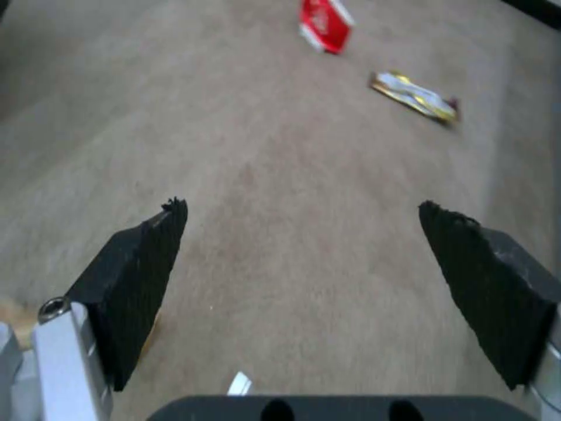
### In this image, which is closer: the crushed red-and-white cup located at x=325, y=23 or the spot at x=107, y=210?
spot at x=107, y=210

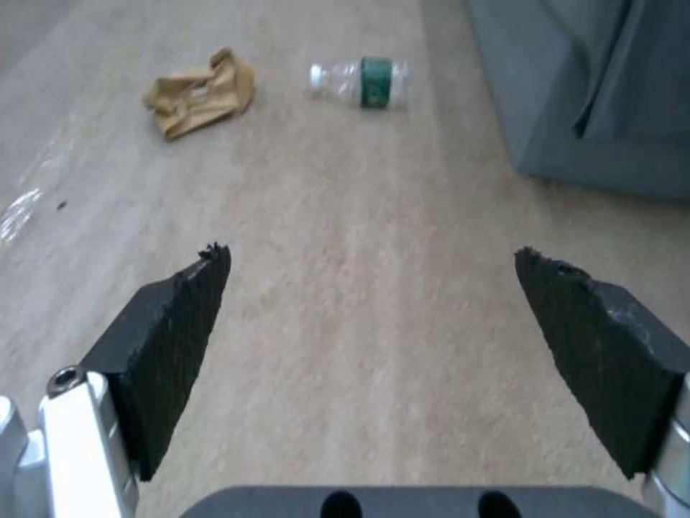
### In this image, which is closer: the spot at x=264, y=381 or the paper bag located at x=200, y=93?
spot at x=264, y=381

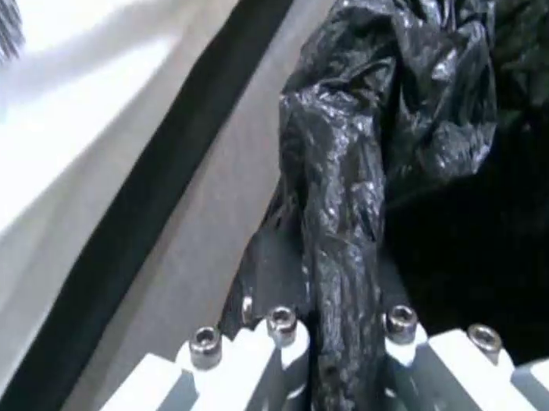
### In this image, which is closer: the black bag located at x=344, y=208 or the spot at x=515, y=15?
black bag located at x=344, y=208

